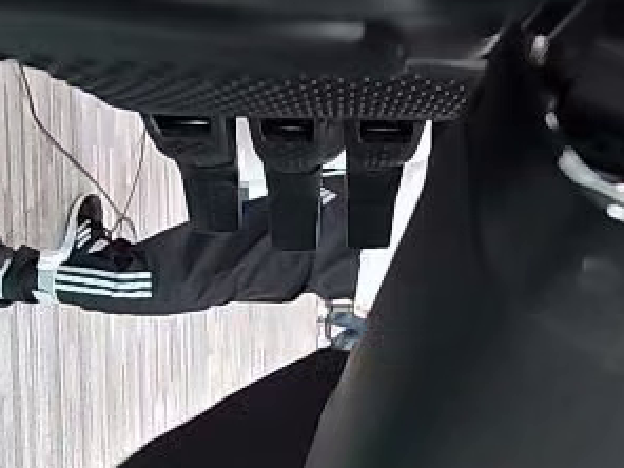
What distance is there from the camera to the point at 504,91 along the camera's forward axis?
58 millimetres

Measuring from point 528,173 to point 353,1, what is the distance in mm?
21

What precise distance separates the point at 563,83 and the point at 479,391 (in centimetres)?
2.9

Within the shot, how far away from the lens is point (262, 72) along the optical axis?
0.235ft

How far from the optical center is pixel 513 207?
54 mm

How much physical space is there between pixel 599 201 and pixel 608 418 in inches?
0.80

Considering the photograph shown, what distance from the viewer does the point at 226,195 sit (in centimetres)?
14.5

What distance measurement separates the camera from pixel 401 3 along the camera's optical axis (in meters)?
0.054

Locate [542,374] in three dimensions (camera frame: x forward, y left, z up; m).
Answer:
(0.055, -0.020, -0.012)

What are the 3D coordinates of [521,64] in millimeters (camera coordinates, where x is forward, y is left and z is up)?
(59, -20, 16)

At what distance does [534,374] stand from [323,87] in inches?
1.60

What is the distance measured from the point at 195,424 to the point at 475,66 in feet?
0.417

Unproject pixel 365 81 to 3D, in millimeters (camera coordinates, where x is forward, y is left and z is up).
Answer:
(74, -6, 18)

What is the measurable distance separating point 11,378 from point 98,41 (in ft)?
4.614

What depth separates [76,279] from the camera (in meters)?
1.099

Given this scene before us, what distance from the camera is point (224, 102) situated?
83 millimetres

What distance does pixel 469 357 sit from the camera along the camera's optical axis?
57 millimetres

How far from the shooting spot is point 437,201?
60mm
